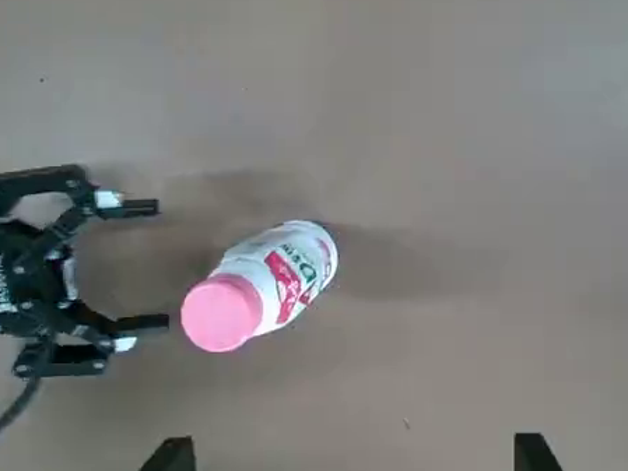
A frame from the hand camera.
Q: Tell me how much farther the gripper must advance to line up with the pink cap at (220, 313). Tell me briefly.
A: That'd be 13.1 cm.
Q: Does the ray from the fingers go within 4 cm of the pink cap at (220, 313)? (yes/no)
A: no
